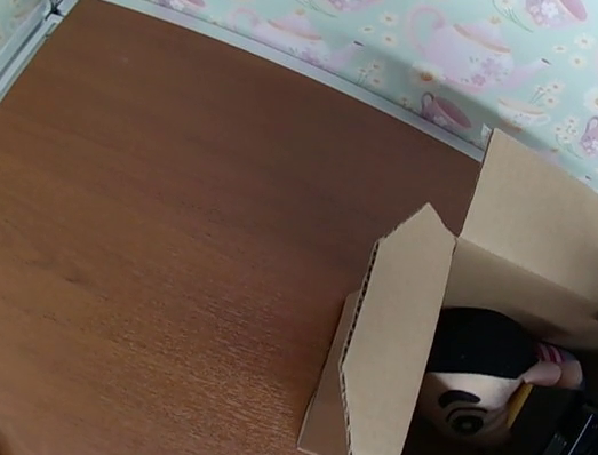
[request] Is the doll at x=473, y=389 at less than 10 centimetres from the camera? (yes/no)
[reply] No.
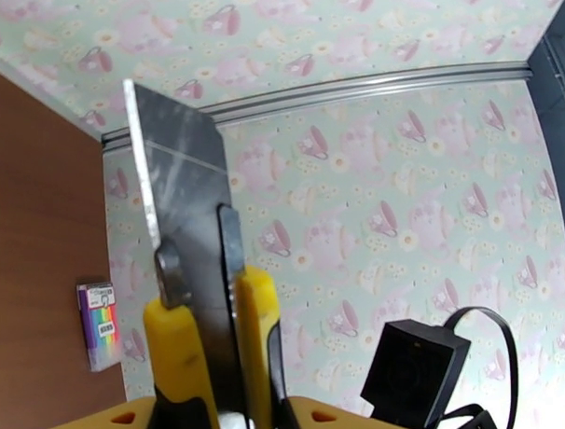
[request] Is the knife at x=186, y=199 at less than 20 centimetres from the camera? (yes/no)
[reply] Yes.
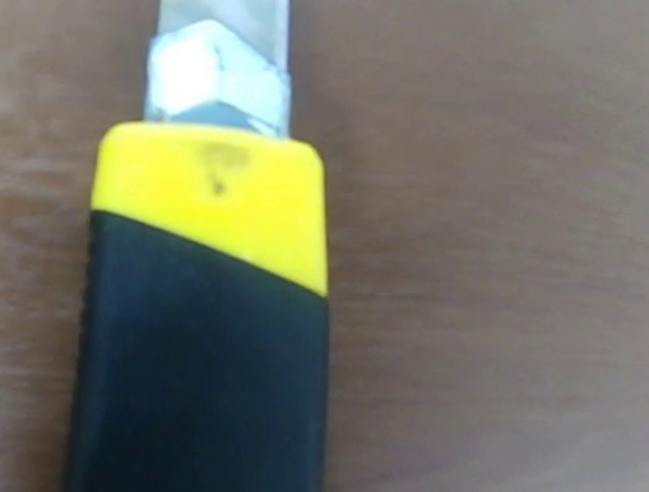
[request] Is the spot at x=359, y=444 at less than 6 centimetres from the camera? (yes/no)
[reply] No.
